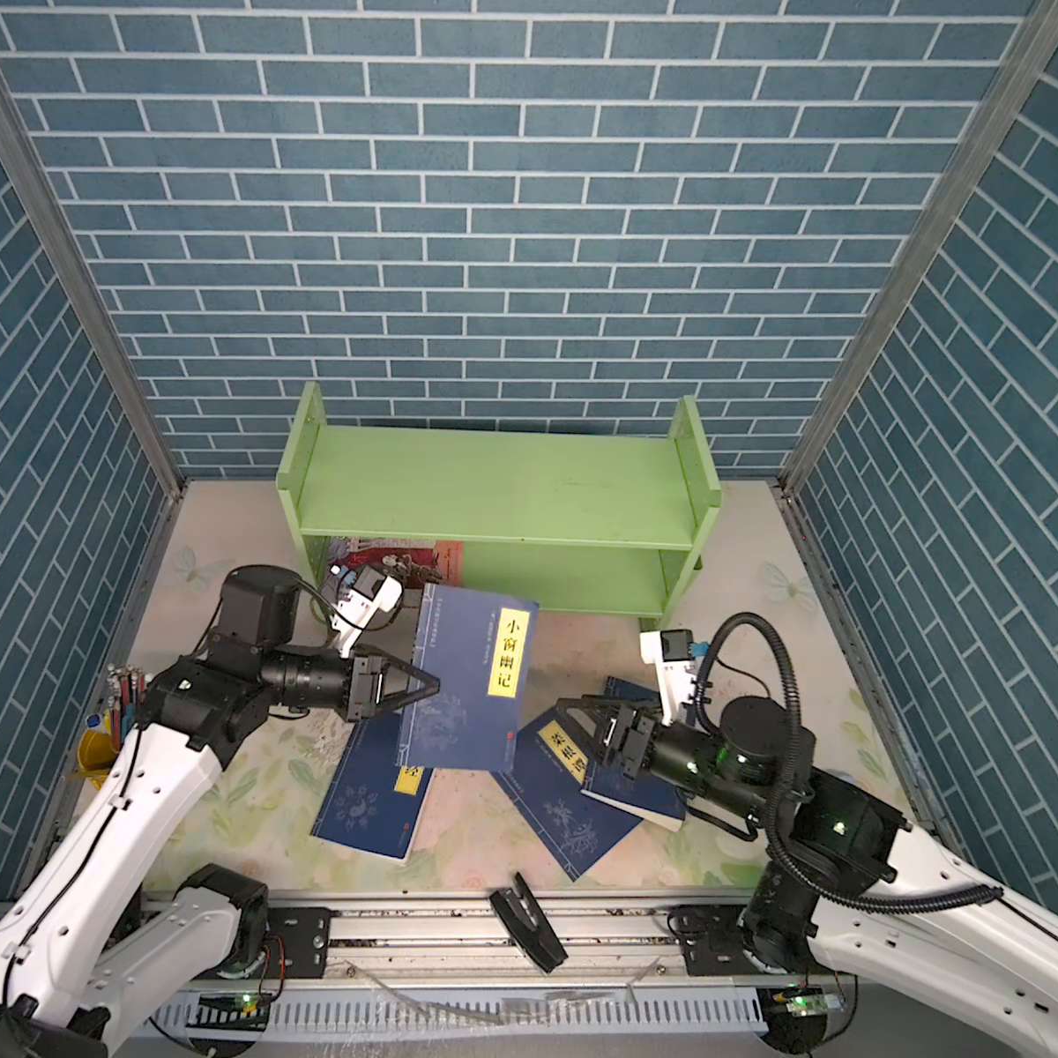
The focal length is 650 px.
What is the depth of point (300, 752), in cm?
90.7
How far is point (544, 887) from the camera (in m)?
0.798
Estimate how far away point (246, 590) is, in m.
0.553
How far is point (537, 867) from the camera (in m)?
0.814
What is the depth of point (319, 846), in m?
0.828
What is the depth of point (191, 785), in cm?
48.8
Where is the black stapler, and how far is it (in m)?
(522, 915), 0.760 m
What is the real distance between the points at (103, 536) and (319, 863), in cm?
62.3
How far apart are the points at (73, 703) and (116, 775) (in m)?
0.598
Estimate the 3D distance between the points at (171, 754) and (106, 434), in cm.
77.2
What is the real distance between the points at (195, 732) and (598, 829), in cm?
55.2
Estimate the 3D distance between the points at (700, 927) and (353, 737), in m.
0.489
